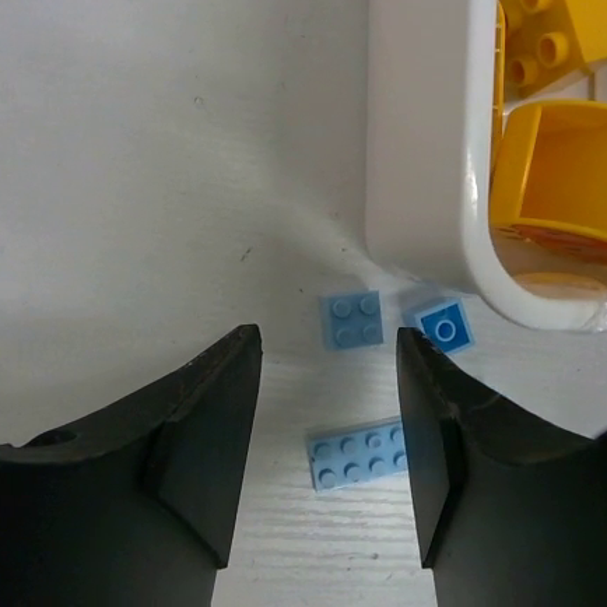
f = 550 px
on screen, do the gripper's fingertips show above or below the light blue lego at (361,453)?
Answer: above
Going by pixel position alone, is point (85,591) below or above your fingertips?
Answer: below
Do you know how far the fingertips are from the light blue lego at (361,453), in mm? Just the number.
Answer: 41
